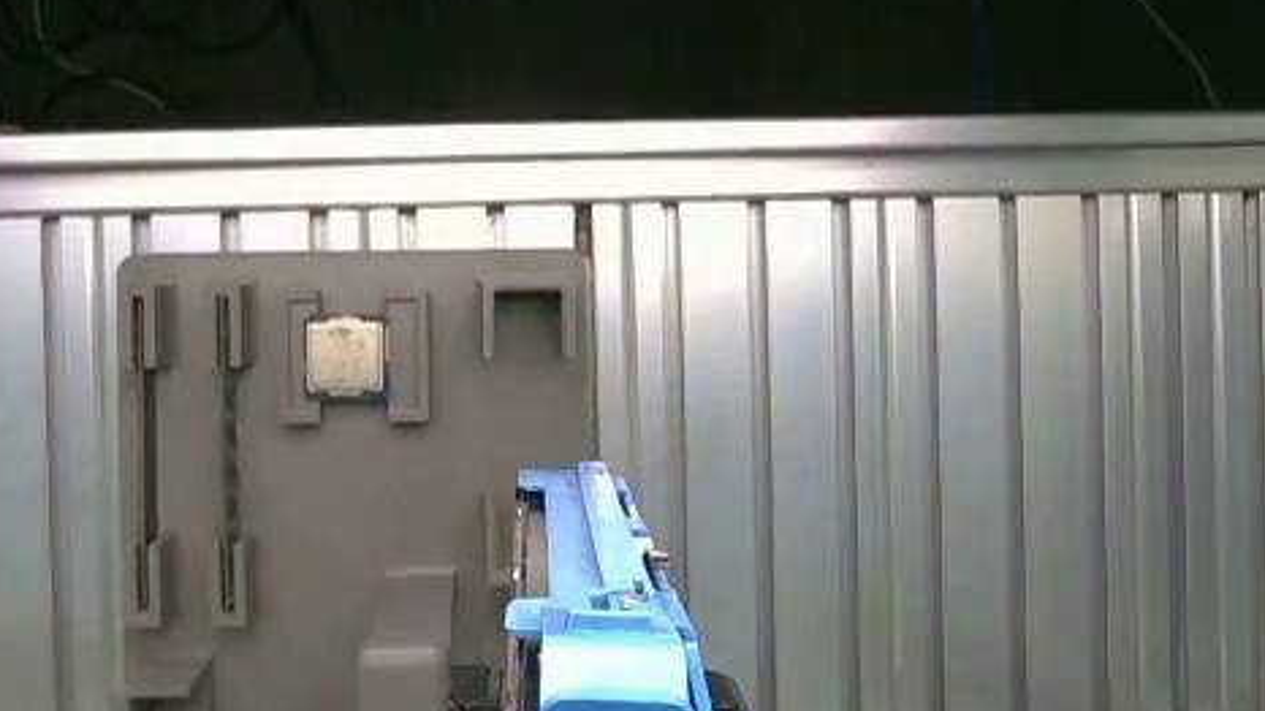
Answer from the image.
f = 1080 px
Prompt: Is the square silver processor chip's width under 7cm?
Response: yes

